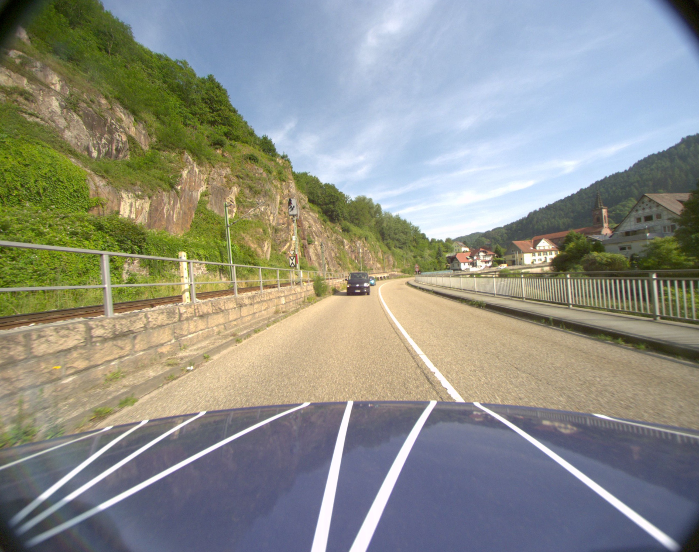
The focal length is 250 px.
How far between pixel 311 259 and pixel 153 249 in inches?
1372

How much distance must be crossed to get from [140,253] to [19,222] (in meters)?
4.29

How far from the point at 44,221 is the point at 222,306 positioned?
39.1 feet

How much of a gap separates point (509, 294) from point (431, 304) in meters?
3.73

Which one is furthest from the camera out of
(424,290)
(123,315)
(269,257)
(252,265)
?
(269,257)

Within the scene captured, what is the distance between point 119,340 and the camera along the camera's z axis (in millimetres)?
3816

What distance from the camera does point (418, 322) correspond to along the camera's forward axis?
8844mm

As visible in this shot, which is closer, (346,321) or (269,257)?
(346,321)

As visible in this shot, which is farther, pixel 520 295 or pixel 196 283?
pixel 196 283

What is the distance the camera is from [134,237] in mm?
13634

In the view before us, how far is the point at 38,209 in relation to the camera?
14.1 meters

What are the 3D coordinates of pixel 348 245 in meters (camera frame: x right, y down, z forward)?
(-0.77, -10.27, 75.41)

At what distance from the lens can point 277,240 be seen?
4158cm

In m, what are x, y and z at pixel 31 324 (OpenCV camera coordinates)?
(-8.35, 1.18, 6.41)

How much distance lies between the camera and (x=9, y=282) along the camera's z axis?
829 centimetres

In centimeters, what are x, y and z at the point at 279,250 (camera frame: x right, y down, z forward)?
(-1181, -469, 4042)

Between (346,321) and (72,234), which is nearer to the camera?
(346,321)

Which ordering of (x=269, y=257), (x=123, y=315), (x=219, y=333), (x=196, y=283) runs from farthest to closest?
(x=269, y=257) > (x=196, y=283) > (x=123, y=315) > (x=219, y=333)

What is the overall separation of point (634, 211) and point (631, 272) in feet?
62.0

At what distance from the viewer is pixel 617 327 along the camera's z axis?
6098 millimetres

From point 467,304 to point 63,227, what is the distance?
20261 mm

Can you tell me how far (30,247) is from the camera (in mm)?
10133

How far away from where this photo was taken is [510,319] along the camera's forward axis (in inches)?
348
